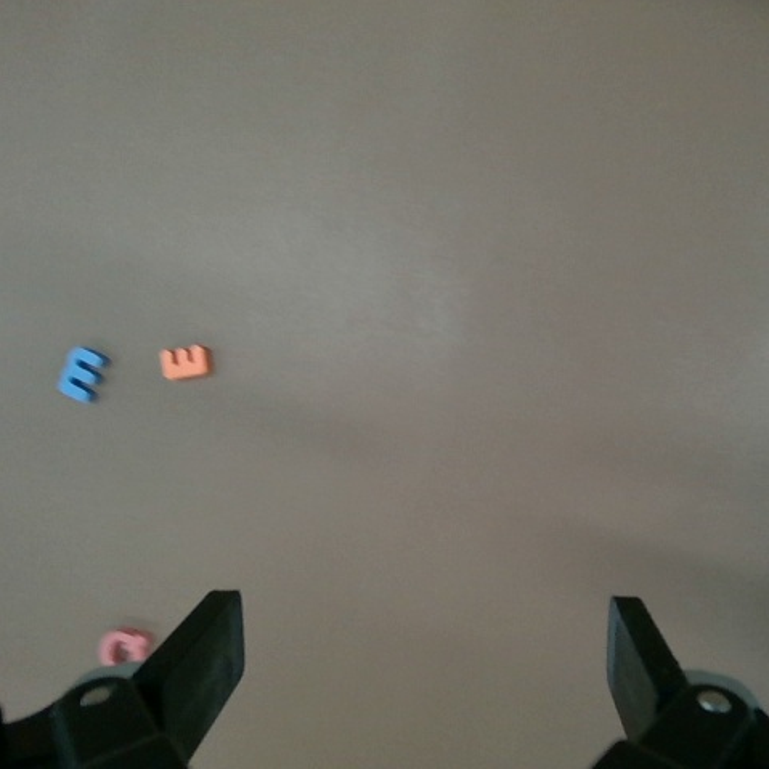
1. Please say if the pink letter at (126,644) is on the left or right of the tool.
Left
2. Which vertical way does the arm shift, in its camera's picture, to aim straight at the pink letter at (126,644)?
Down
